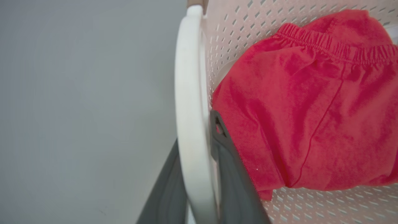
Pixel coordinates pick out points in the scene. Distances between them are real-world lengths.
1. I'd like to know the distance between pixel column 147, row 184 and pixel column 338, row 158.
Just about 21.5 cm.
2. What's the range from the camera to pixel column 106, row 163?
Pixel column 106, row 163 sits about 20.2 cm away.
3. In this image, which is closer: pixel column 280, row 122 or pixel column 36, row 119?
Should be pixel column 280, row 122.
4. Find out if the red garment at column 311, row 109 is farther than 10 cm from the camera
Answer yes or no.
yes
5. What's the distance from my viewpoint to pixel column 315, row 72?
Its depth is about 13.6 cm.
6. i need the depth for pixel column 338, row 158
Looks like 13.5 cm.
